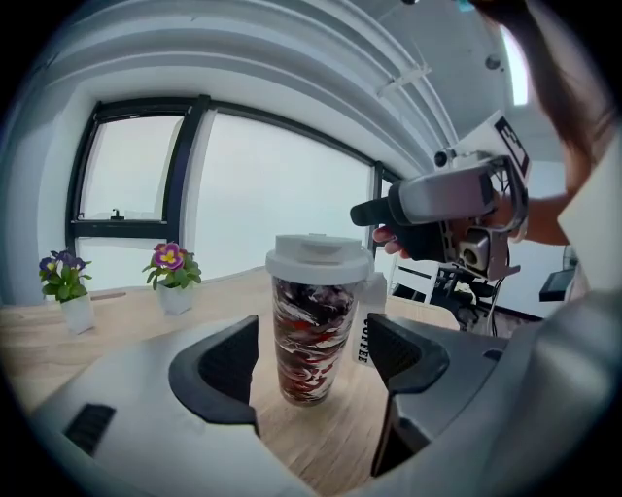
(1) Judging by depth only, is point (404,168) nearer to the viewer than point (439,298)?
A) Yes
B) No
Solution: B
(2) How far into the scene is point (207,226), counting from the camera?
A) 16.9 in
B) 31.9 in
Solution: B
(3) How far away from the viewer does point (417,127) sit?
A) 36.5 in
B) 63.9 in
Solution: A
(4) From the camera, how far is point (352,119)?
A) 66.6 in
B) 33.1 in
Solution: B
(5) Estimate the distance that separates point (207,226) and point (417,127).
A) 151.5 in
B) 311.8 in
C) 73.6 in
D) 641.8 in
Solution: C
(6) i need the depth for point (277,175)
A) 8.9 in
B) 38.2 in
C) 18.4 in
Solution: B
